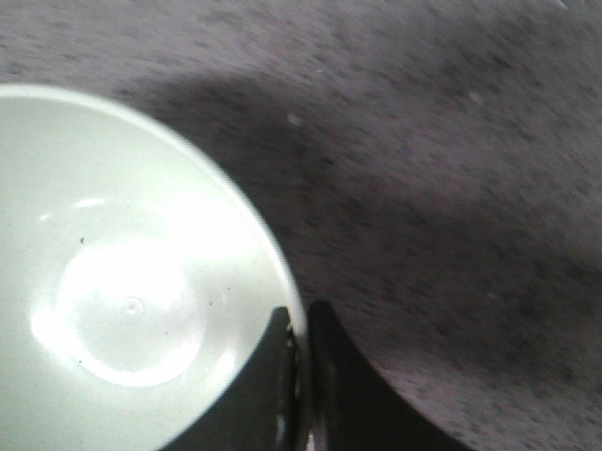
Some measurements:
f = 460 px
What's the z-distance of the spot at (83, 163) from the camera, in cm? Leave out the unit.
13.4
Tell me the distance from the camera to the spot at (266, 249). Report lengths in cm. Leave out the unit.
13.4
So how far away from us is the spot at (155, 329) in this picture, in cm? Leave out the unit.
15.3
Which is the more distant of the spot at (417, 195) and the spot at (250, 417)?
spot at (417, 195)
what depth is the spot at (235, 30) at
Report lengths in cm. Leave out the unit.
17.9
More than 30 centimetres between the camera and the spot at (188, 211)?
No
